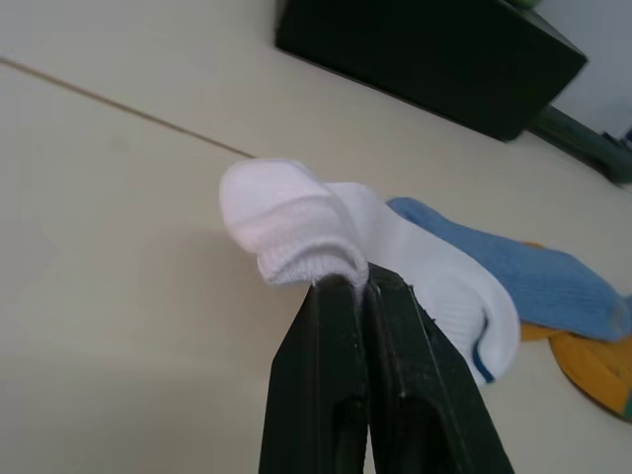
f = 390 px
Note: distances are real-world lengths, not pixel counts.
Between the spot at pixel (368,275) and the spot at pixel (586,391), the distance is twenty-four centimetres.
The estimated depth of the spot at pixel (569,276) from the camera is twenty-eight centimetres.
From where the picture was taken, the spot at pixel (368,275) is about eight centimetres away.
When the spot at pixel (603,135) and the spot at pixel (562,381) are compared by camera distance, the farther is the spot at pixel (603,135).
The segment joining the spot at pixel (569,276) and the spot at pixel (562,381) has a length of eight centimetres.
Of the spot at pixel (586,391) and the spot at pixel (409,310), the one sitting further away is the spot at pixel (586,391).
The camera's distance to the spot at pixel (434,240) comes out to twenty-one centimetres.
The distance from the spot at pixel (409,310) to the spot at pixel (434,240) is fifteen centimetres.
